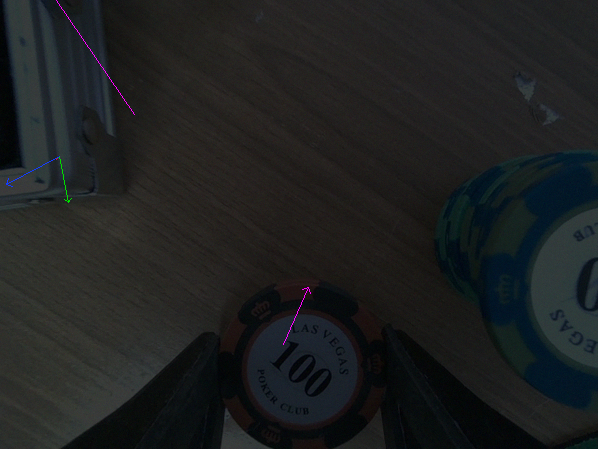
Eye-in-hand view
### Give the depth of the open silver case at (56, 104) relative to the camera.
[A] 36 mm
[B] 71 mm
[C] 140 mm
[B]

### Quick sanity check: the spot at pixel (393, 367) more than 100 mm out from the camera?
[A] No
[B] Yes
[A]

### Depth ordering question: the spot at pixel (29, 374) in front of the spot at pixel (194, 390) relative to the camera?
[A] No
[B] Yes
[A]

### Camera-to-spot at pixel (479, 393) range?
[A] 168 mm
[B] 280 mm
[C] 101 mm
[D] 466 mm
[C]

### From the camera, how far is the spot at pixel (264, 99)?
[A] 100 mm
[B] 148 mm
[A]

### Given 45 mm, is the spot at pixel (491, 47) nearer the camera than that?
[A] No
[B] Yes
[A]

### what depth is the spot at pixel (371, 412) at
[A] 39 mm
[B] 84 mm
[B]

